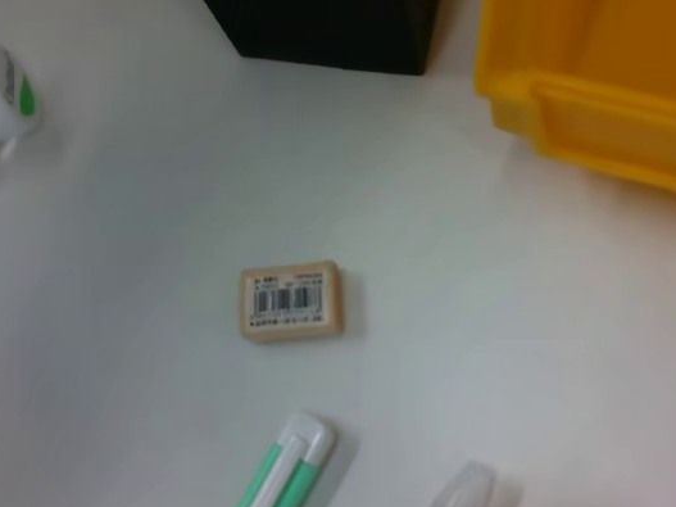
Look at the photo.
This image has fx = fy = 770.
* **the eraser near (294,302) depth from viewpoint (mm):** 242
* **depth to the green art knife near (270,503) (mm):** 227
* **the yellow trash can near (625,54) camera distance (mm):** 253
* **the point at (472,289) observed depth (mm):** 244
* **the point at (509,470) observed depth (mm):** 226
